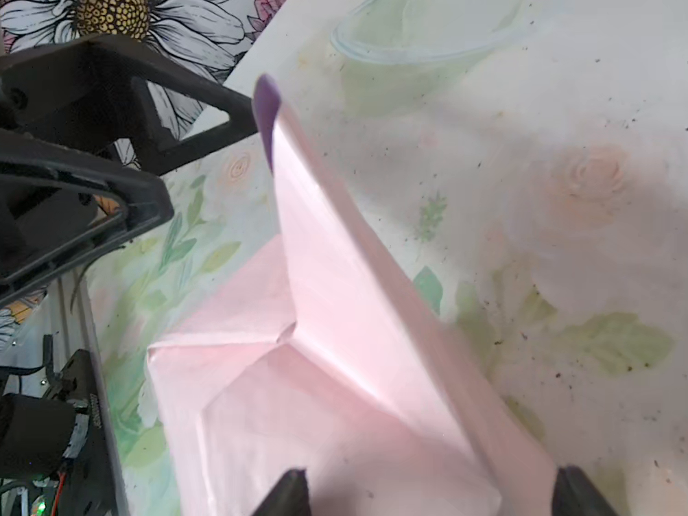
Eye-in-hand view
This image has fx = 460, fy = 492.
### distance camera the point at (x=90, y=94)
9.5 in, roughly.

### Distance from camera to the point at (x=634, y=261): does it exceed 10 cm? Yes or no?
Yes

